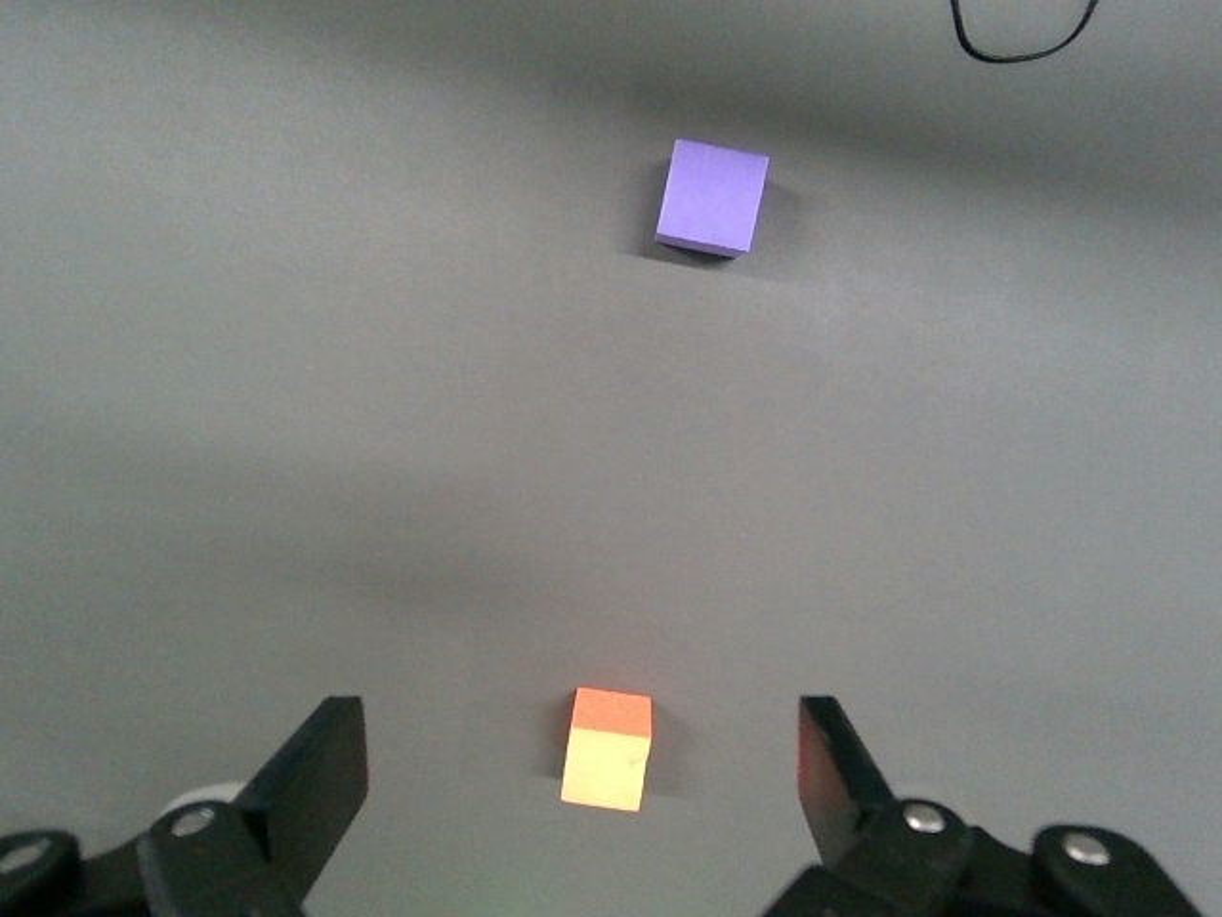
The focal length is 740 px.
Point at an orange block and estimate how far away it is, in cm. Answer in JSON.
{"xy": [611, 751], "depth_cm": 55.2}
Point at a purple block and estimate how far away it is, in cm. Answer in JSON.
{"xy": [713, 197], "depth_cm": 48.3}
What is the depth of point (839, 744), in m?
0.126
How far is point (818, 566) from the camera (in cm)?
58.3
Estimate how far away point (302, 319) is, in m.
0.556
